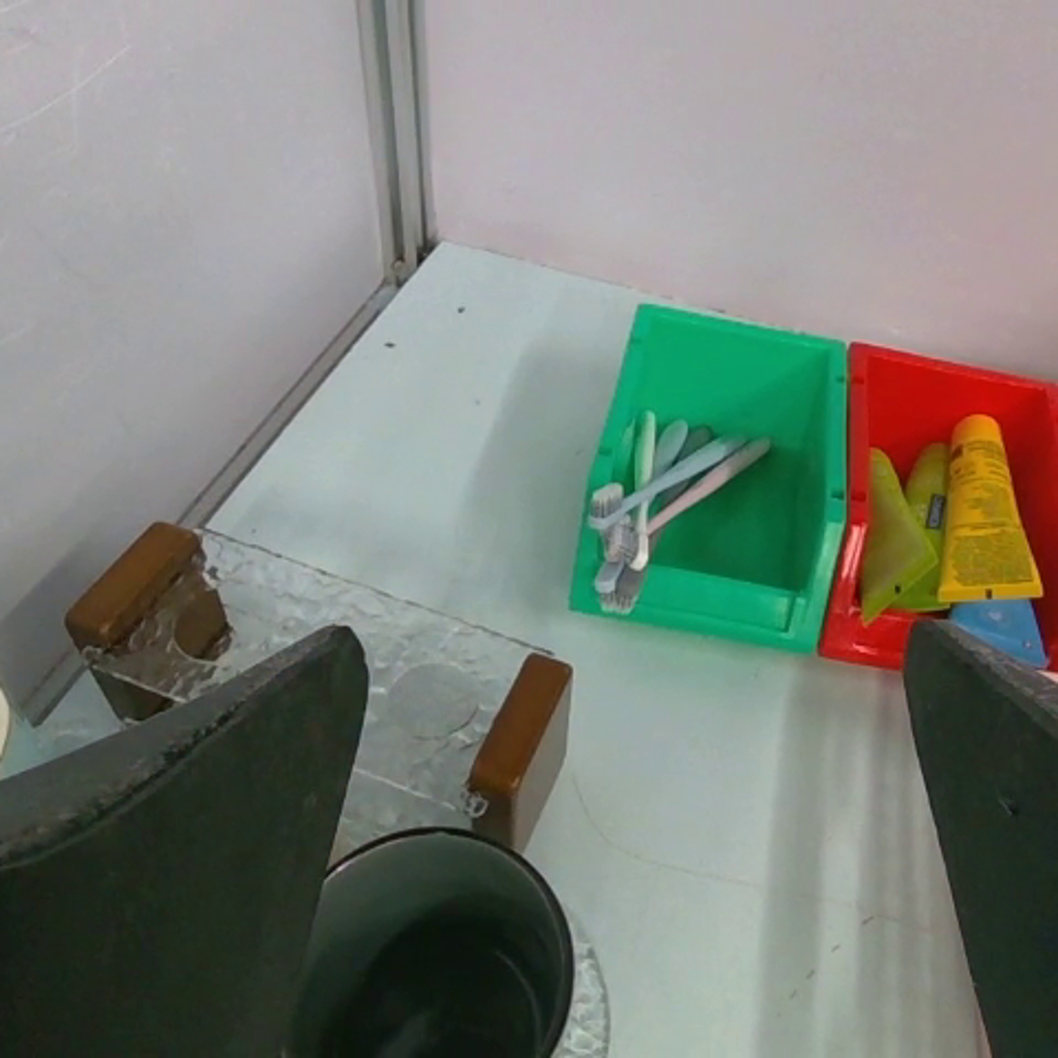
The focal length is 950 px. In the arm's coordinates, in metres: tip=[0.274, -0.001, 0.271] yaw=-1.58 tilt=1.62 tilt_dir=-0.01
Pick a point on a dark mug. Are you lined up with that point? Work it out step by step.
Dark mug: pixel (437, 959)
Where the gripper would land if lowered vertically: (579, 1002)
Error right in the picture ≈ -0.050 m
Error up in the picture ≈ 0.037 m
Picture right, in the arm's axes = (cos(yaw), sin(yaw)) = (cos(-1.58), sin(-1.58)) = (-0.009, -1.000)
Picture up, in the arm's axes = (-sin(yaw), cos(yaw)) = (1.000, -0.009)
Move = error right × picture right + error up × picture up = -0.050 × (-0.009, -1.000) + 0.037 × (1.000, -0.009) = (0.037, 0.050) m
Target = tip + move = (0.274, -0.001) + (0.037, 0.050) = (0.311, 0.049) m
Length of the move = √(0.037² + 0.050²) = 0.062 m
Lined up (within 0.02 m)? 0.062 ≥ 0.02, so no
